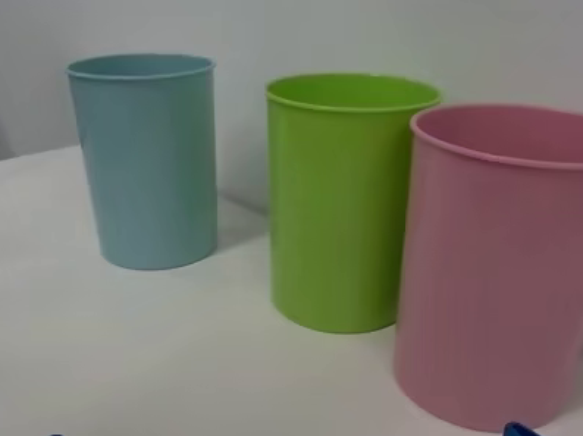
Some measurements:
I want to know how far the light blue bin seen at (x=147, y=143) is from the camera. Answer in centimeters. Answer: 60.9
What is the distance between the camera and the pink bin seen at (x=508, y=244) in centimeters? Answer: 37.7
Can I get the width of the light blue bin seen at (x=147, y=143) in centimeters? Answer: 14.4
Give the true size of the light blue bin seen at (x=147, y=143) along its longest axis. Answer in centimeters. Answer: 25.7
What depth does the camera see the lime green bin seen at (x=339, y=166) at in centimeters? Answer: 48.6
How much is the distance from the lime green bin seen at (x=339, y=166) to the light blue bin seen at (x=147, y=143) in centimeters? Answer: 23.2
